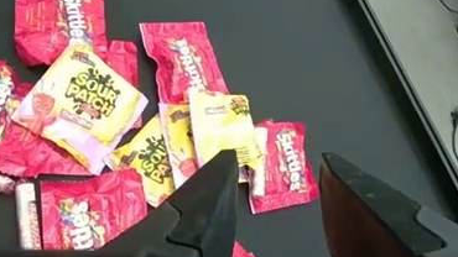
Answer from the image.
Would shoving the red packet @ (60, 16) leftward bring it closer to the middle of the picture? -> no
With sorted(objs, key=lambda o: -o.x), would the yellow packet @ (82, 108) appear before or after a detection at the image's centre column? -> after
